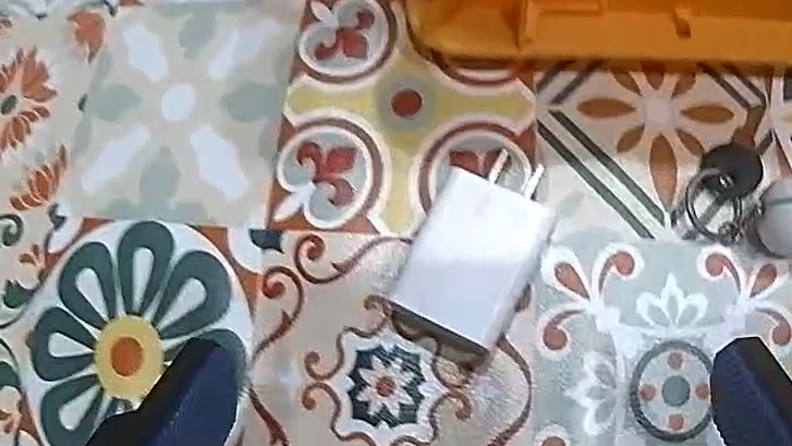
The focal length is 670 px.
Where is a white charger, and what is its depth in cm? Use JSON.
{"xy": [466, 273], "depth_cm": 19.5}
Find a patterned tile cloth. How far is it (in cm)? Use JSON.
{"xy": [109, 120], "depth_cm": 24.4}
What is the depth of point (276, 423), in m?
0.198
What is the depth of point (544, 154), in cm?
23.6
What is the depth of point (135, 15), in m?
0.266
